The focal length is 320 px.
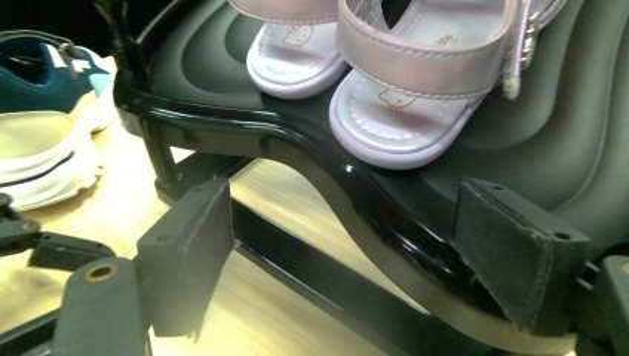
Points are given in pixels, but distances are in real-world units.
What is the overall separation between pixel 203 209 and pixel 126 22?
0.527ft

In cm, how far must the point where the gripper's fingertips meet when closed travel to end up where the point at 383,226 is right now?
1.9

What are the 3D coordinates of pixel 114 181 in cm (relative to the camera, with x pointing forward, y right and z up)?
(26.8, -16.7, -0.4)

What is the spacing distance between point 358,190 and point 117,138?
11.04 inches

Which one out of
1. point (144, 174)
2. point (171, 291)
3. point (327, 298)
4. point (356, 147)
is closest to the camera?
point (171, 291)

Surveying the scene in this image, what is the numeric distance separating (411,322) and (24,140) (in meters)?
0.279

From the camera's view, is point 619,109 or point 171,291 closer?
point 171,291

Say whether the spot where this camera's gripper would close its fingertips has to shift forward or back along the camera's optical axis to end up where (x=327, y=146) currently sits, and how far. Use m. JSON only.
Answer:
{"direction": "forward", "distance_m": 0.025}

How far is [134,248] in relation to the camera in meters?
0.223

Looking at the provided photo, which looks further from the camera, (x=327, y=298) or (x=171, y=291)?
(x=327, y=298)

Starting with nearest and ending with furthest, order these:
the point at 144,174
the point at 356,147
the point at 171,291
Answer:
1. the point at 171,291
2. the point at 356,147
3. the point at 144,174

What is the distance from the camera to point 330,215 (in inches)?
9.90

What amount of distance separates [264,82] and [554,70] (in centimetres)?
13.3

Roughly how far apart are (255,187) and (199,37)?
0.392 ft

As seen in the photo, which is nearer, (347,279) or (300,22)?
(300,22)

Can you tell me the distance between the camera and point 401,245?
0.108 metres

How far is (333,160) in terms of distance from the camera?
135mm

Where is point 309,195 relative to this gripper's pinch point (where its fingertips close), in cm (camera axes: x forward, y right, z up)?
(15.3, -1.3, -0.8)

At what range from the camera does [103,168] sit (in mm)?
280

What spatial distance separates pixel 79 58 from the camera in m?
0.298

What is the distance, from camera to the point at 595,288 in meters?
0.060

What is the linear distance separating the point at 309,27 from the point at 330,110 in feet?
0.171

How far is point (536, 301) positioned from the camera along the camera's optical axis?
2.55 inches

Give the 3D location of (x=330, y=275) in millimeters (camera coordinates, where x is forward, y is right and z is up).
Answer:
(203, 10, -62)

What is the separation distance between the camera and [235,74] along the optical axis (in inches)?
7.07

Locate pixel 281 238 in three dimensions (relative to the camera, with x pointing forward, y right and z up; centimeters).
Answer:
(22.0, -2.2, -4.1)

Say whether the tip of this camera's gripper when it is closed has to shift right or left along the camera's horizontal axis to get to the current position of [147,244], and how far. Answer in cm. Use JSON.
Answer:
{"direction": "left", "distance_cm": 4.2}
